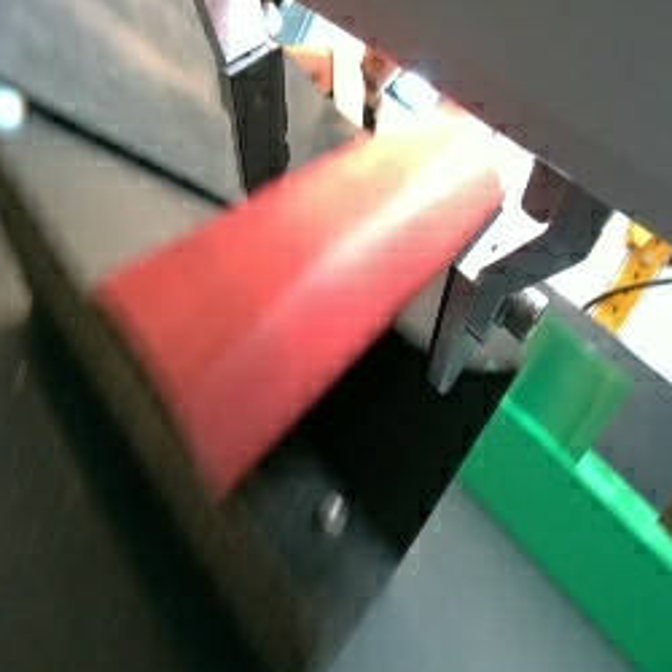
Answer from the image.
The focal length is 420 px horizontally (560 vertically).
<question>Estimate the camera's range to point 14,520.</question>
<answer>8.4 cm from the camera.</answer>
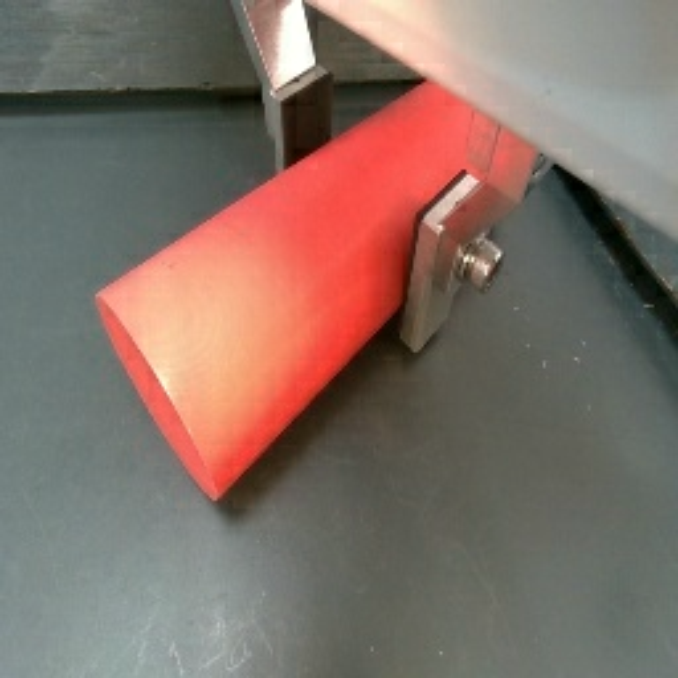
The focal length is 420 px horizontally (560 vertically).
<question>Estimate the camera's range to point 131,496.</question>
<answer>10.8 cm from the camera.</answer>
